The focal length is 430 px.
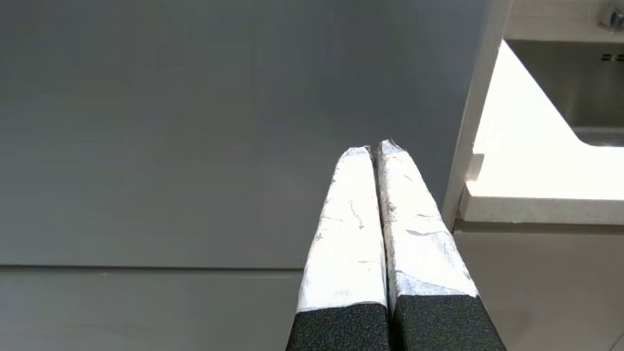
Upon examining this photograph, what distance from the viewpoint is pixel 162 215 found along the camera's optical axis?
0.35 m

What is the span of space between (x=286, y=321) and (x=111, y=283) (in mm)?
174

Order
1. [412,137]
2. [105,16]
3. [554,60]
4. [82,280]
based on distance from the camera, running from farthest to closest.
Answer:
1. [554,60]
2. [82,280]
3. [412,137]
4. [105,16]

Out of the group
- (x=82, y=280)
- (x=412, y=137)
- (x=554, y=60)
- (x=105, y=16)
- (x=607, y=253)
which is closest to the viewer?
(x=105, y=16)

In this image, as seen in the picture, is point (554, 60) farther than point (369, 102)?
Yes

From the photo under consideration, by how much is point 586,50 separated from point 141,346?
35.25 inches

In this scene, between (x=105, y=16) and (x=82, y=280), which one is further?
(x=82, y=280)

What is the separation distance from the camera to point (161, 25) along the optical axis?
253 millimetres

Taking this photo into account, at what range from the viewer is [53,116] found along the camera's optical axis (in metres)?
0.29

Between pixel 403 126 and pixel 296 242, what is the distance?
0.14m

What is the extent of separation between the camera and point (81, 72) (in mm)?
272

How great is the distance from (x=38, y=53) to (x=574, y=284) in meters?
0.61

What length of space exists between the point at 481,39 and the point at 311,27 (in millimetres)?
106

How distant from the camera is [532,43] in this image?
79.0 cm

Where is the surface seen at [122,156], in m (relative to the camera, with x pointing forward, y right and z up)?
(0.313, -0.135, 0.013)

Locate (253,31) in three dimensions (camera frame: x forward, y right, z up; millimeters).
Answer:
(255, -34, 85)

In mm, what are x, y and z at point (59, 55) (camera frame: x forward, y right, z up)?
(266, -151, 72)

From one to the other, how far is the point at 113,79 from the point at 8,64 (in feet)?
0.20

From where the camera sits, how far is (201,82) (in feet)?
0.91

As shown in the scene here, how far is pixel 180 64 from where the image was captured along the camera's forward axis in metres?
0.27

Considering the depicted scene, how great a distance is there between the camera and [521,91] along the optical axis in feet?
2.03

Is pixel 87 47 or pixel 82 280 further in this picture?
pixel 82 280

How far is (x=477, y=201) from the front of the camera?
427 mm
